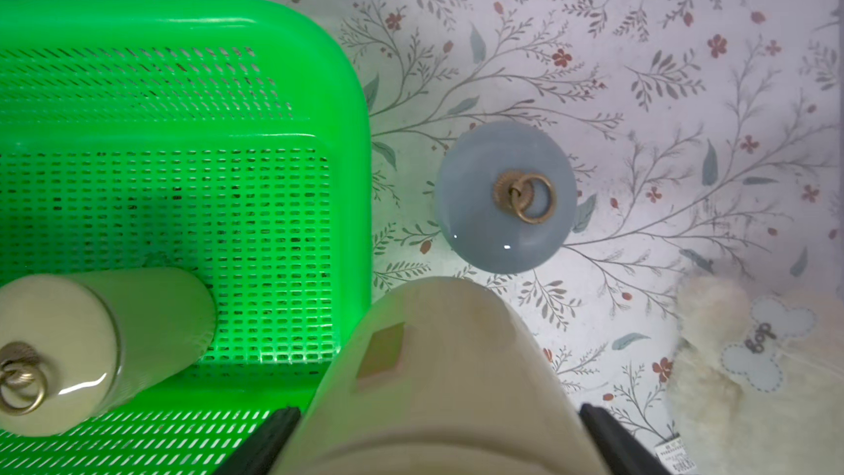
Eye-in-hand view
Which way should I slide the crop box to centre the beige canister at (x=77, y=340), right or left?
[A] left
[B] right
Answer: [A]
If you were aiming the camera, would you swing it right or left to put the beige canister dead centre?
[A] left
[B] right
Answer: [A]
